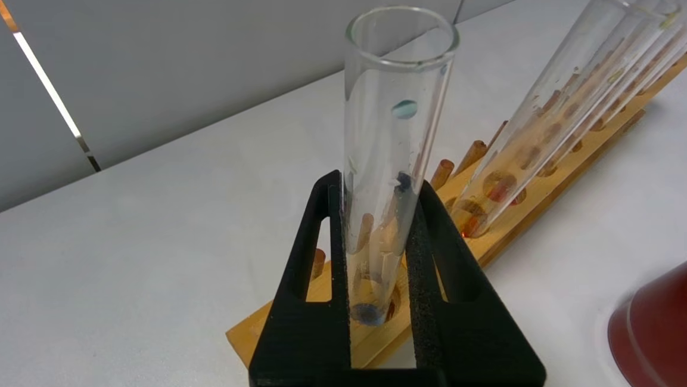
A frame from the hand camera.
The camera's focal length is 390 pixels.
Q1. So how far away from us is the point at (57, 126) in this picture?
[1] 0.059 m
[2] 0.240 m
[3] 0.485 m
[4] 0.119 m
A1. [2] 0.240 m

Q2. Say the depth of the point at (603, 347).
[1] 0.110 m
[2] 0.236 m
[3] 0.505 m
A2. [2] 0.236 m

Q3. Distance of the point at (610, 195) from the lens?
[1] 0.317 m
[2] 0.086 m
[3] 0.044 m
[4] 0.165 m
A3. [1] 0.317 m

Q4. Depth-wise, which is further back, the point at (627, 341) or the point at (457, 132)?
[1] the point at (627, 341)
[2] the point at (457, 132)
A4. [2] the point at (457, 132)

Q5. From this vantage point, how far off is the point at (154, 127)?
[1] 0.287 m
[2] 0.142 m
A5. [1] 0.287 m

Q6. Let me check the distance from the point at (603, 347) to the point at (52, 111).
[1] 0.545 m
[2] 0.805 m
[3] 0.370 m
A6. [3] 0.370 m

